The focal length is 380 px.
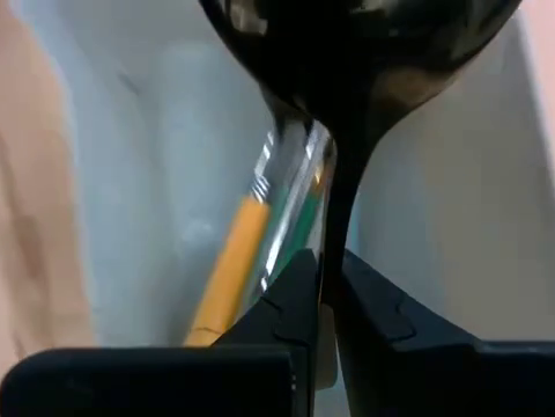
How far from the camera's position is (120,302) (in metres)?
0.181

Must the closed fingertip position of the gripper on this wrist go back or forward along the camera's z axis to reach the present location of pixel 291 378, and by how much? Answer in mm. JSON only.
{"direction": "back", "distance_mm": 74}

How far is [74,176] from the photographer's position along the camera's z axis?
18.7cm

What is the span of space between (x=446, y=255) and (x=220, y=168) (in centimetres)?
11.5

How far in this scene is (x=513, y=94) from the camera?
6.90 inches

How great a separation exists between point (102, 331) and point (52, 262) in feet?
0.136

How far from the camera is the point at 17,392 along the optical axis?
0.037m

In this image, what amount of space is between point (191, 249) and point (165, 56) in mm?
97

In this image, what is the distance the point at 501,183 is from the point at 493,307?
58mm

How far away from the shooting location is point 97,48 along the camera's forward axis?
7.52 inches

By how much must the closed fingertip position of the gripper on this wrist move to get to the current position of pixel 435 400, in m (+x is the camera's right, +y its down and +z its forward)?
(0.005, 0.006, -0.063)

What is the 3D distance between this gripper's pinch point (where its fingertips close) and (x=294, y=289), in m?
0.031

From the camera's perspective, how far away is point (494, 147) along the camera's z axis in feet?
0.571

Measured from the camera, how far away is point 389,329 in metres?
0.063

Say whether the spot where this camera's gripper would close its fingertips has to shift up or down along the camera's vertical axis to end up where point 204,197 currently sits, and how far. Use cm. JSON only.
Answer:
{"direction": "up", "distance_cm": 2.3}

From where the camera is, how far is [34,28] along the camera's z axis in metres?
0.194

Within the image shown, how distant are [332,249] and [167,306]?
118 mm

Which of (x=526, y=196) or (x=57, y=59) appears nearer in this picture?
(x=526, y=196)

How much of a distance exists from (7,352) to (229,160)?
0.459 ft

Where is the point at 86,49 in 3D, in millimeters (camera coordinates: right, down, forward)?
(-96, -80, 191)

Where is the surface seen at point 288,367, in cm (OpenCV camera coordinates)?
(0.1, 1.5, 3.5)

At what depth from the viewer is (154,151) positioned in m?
0.185

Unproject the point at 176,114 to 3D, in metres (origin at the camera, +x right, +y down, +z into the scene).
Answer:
(-0.049, -0.046, 0.186)
